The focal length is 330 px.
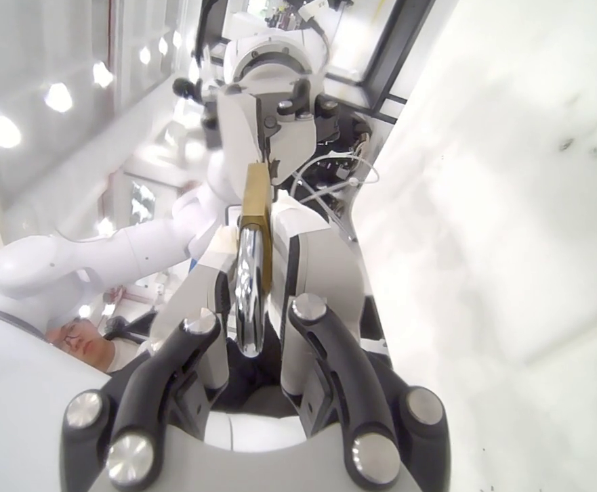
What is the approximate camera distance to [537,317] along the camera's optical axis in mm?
222

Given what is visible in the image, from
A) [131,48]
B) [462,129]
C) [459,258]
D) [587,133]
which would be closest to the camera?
[587,133]

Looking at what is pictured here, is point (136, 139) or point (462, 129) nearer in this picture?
point (462, 129)

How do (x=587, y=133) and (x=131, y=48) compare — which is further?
(x=131, y=48)

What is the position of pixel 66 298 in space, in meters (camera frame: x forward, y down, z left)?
(0.463, 0.081, 0.354)

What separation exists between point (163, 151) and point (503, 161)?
5.767 meters

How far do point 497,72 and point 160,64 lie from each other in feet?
21.583

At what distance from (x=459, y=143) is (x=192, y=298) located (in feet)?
1.144

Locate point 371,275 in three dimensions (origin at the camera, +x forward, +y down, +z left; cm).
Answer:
(47.2, 4.1, -10.2)

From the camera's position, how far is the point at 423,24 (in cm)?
111.0

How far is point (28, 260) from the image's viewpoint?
41.2cm

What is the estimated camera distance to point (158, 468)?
0.055 meters

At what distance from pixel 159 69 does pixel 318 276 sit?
22.126ft

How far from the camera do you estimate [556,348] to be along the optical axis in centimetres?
20.5

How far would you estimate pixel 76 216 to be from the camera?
426.0cm

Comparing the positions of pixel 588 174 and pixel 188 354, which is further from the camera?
pixel 588 174

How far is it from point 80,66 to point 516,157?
5.531 meters

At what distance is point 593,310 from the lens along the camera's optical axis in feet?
0.625

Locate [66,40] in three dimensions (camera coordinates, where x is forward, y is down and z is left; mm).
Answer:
(3732, -2642, 2958)

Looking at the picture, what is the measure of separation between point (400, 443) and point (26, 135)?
5.160 m

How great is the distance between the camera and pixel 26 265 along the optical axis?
40.7cm

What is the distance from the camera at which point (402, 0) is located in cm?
121.5

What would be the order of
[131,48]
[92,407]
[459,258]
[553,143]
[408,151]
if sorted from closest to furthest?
1. [92,407]
2. [553,143]
3. [459,258]
4. [408,151]
5. [131,48]
